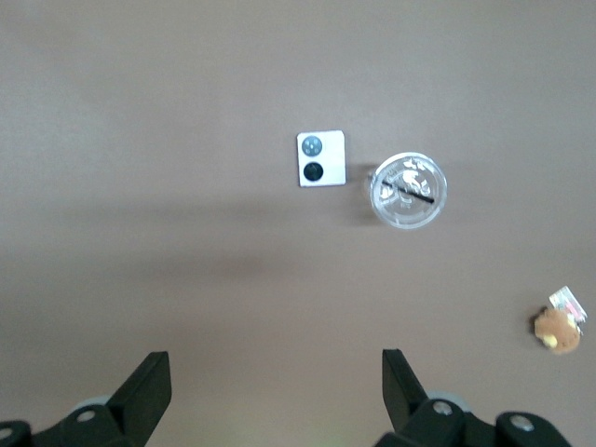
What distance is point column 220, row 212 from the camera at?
602 millimeters.

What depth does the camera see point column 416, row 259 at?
618 millimeters.

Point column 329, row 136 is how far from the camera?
579 millimeters.

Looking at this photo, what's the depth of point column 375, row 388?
660 millimeters.

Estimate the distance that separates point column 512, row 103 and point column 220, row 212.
506 millimeters.

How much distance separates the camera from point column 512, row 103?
573 millimeters.

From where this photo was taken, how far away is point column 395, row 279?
624 millimeters.

